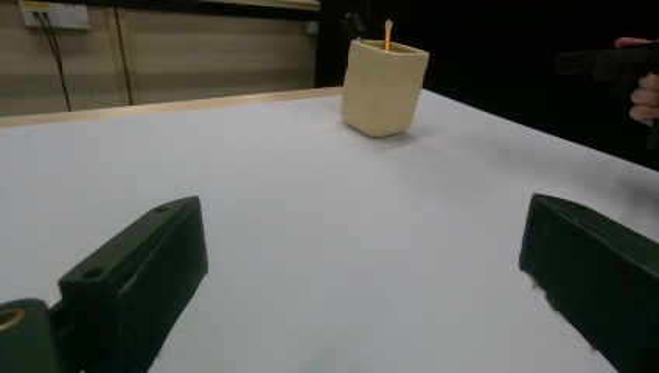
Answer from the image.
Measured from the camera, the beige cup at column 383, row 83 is 40cm away.
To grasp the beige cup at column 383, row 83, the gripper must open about 10cm.
